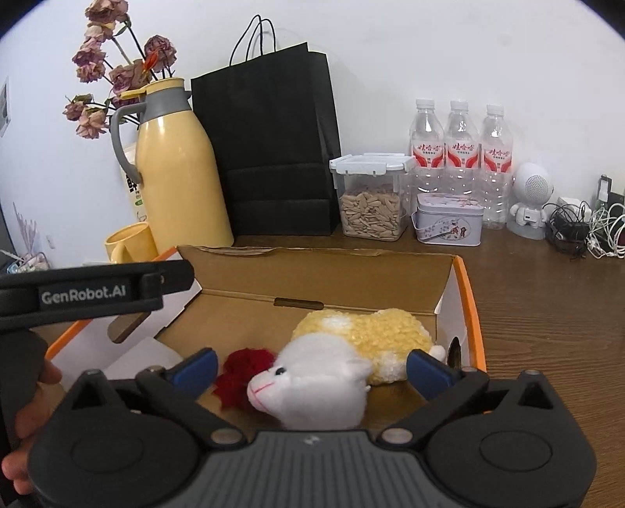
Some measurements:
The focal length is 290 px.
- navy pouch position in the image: not in this picture
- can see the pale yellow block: no
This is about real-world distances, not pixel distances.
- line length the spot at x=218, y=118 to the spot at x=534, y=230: 61 centimeters
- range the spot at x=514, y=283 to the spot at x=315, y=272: 26 centimeters
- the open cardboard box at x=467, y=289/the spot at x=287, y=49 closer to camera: the open cardboard box at x=467, y=289
